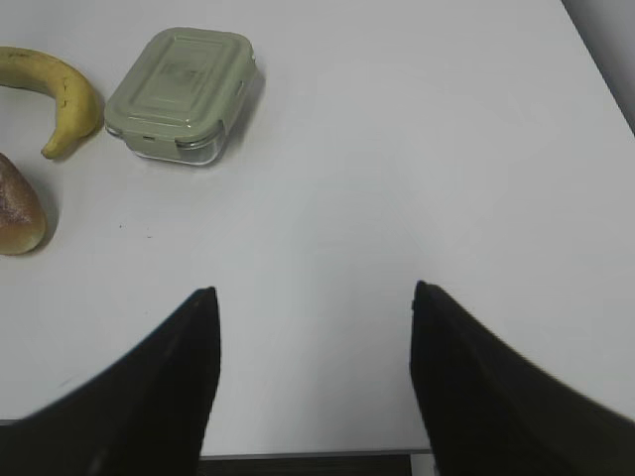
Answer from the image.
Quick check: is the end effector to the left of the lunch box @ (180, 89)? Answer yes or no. No.
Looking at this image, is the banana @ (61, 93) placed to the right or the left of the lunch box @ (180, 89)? Left.
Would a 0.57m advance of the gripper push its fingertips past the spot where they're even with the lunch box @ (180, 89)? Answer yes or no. Yes.
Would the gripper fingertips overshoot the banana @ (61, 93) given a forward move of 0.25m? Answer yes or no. No.
